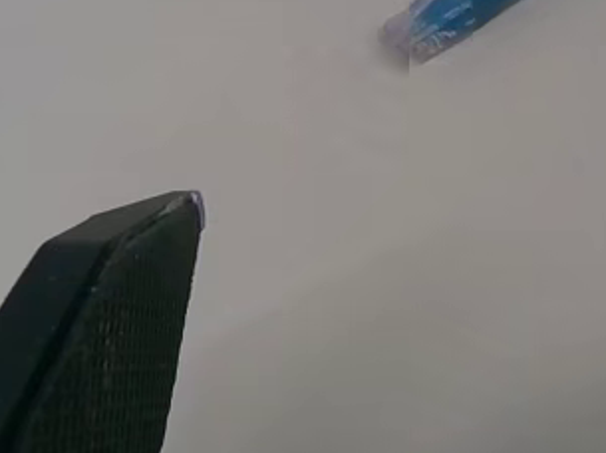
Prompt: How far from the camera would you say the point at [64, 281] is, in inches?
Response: It's 2.9 inches away.

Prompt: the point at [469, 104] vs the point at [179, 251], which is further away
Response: That's the point at [469, 104].

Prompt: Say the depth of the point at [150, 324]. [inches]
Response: Approximately 3.4 inches.

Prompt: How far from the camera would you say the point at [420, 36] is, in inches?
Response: Estimated at 6.8 inches.

